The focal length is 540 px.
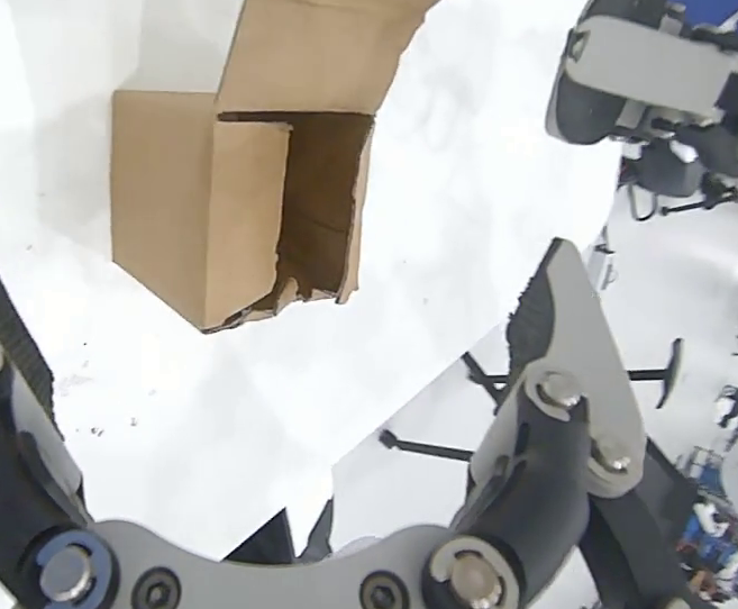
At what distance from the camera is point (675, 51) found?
0.17 metres

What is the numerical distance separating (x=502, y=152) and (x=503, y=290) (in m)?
0.14

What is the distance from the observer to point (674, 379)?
5.700ft

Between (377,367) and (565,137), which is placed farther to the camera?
(377,367)

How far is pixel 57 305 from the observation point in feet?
0.74

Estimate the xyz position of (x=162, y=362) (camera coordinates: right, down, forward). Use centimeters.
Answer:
(-11.0, 3.2, 28.2)

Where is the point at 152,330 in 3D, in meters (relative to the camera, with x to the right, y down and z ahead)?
(-0.111, 0.015, 0.269)

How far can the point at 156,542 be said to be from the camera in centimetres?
6.5

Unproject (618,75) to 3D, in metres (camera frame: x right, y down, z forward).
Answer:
(0.078, -0.071, 0.173)

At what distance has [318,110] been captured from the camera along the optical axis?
190mm

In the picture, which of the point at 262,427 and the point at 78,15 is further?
the point at 262,427

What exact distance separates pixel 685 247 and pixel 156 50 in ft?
14.36

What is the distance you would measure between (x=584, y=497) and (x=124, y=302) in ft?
0.73

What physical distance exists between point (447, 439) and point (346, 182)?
221.9 centimetres

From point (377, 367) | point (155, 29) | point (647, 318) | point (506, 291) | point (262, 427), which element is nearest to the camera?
point (155, 29)

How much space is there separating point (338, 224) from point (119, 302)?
117 millimetres

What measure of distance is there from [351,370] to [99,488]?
7.59 inches

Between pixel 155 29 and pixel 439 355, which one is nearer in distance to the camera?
pixel 155 29

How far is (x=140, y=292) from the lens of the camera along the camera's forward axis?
0.26 metres

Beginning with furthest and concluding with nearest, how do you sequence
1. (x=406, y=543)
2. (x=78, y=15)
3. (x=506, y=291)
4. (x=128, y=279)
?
(x=506, y=291)
(x=128, y=279)
(x=78, y=15)
(x=406, y=543)

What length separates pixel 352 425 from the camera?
1.451ft

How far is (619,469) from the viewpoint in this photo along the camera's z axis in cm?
9.2

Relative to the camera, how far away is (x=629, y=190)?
110.76 inches
